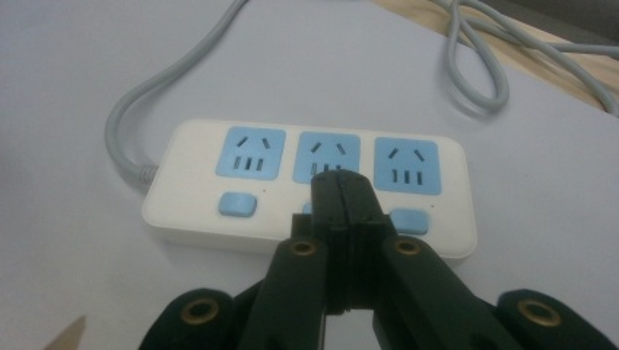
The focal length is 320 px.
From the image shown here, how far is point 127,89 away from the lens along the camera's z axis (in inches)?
9.77

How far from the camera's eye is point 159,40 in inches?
10.98

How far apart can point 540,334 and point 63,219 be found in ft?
0.769

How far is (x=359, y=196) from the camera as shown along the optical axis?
0.298 ft

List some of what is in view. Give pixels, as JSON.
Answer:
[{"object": "strip", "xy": [307, 187]}]

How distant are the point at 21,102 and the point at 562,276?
38.1 centimetres

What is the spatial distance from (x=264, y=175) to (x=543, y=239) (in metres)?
0.160

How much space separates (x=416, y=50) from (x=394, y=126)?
86 mm

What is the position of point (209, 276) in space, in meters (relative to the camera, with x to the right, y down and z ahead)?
(-0.054, 0.055, 0.172)

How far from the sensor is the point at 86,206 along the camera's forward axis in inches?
7.73

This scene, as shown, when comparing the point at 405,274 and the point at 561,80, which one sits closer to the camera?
the point at 405,274

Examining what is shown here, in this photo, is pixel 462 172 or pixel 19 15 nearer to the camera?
pixel 462 172

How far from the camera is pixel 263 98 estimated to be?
0.239m

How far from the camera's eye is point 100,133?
0.741ft

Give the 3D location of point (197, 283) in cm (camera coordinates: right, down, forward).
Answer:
(-6.0, 5.9, 17.0)

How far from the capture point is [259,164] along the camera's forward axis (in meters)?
0.174

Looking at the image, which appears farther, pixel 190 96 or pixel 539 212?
pixel 190 96

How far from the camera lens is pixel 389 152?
0.174 meters
